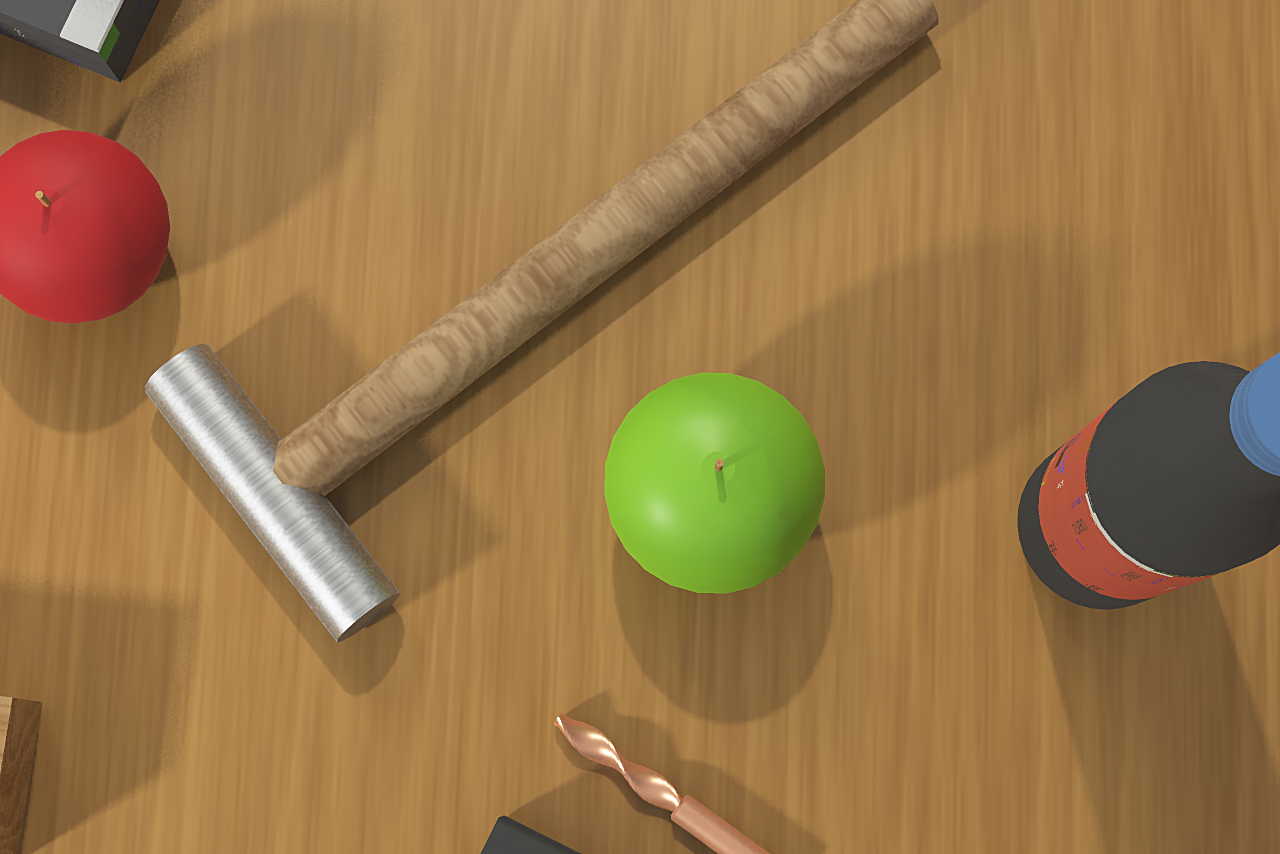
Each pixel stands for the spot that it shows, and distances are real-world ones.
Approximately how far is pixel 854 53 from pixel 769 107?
0.036 metres

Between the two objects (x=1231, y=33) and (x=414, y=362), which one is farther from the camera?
(x=1231, y=33)

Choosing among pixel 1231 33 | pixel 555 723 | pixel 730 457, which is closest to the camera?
pixel 730 457

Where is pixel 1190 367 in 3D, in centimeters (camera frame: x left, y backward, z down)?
(-15.6, -60.7, -1.7)

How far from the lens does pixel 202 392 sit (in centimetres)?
72.5

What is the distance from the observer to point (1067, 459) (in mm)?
668

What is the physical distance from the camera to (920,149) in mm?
768

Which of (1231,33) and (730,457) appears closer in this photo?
(730,457)

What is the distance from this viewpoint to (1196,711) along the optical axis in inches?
28.93

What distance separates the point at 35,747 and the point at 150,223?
18.4cm

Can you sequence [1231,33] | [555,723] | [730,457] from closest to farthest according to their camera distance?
[730,457]
[555,723]
[1231,33]

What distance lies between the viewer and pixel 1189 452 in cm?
57.0

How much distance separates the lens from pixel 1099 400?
75.3 centimetres

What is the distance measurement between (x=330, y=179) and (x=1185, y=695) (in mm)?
351

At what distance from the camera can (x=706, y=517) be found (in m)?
0.679

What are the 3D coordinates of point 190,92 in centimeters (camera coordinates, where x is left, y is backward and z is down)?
(16.2, -77.1, -12.1)

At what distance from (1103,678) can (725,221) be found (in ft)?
0.681

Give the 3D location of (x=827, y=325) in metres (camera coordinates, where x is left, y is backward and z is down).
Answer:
(-0.066, -0.757, -0.036)

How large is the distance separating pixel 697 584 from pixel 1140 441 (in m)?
0.166

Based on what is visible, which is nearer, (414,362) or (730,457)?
(730,457)

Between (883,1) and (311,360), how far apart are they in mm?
238

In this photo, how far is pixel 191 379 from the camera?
0.726 metres

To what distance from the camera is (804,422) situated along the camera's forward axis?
2.312 ft
